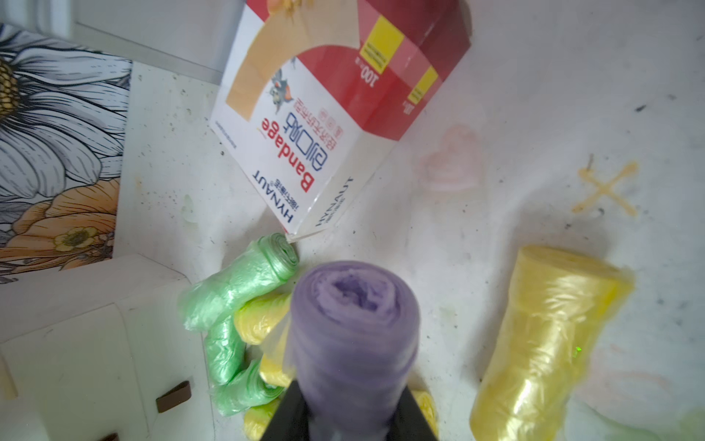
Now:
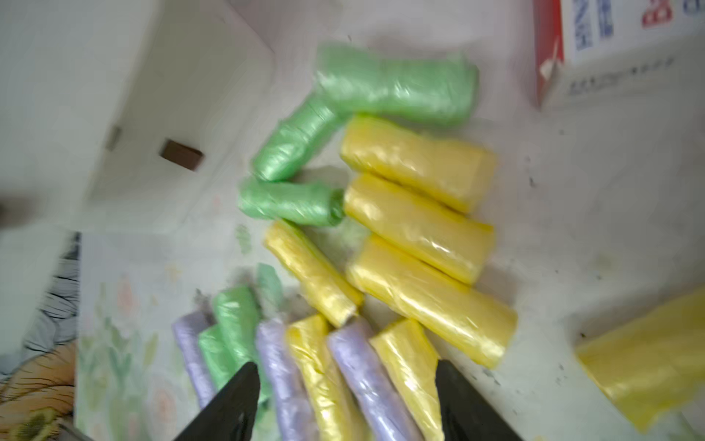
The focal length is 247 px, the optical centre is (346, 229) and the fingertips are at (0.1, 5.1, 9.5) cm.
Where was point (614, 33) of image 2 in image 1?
[297, 204]
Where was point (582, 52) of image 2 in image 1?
[292, 222]
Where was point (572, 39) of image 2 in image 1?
[283, 218]
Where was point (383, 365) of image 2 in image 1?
out of view
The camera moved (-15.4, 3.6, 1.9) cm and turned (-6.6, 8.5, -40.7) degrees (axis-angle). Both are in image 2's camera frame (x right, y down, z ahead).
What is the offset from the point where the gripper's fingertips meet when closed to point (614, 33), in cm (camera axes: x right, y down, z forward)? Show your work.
Match in image 1: (297, 204)
Lens distortion: small
Without the rotation = (297, 204) rotated by (6.6, -8.5, 40.7) degrees = (299, 135)
Disparity in x = 299 − 614 = -315 px
Pixels from centre = 299 − 346 = -47 px
Depth = (focal length × move right − pixels from centre × move ahead) / disparity = (247 × (-15.4) − (-47) × 1.9) / (-315) = (-3803.8 − (-89.3)) / (-315) = -3714.5 / (-315) = 11.8 cm
Right of the camera ≈ 12.8 cm
Down from the camera ≈ -8.8 cm
From the fingertips = (right, down, depth) − fingertips = (12.8, -8.8, 11.8) − (0.1, 5.1, 9.5) = (12.7, -13.9, 2.3) cm
Between the fingers? no
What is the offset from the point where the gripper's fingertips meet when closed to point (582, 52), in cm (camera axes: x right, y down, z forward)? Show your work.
Match in image 1: (292, 222)
Lens distortion: small
Without the rotation = (292, 222) rotated by (6.6, -8.5, 40.7) degrees = (283, 146)
Disparity in x = 283 − 582 = -299 px
Pixels from centre = 283 − 346 = -63 px
Depth = (focal length × move right − pixels from centre × move ahead) / disparity = (247 × (-15.4) − (-63) × 1.9) / (-299) = (-3803.8 − (-119.7)) / (-299) = -3684.1 / (-299) = 12.3 cm
Right of the camera ≈ 11.8 cm
Down from the camera ≈ -8.3 cm
From the fingertips = (right, down, depth) − fingertips = (11.8, -8.3, 12.3) − (0.1, 5.1, 9.5) = (11.7, -13.4, 2.8) cm
Between the fingers? no
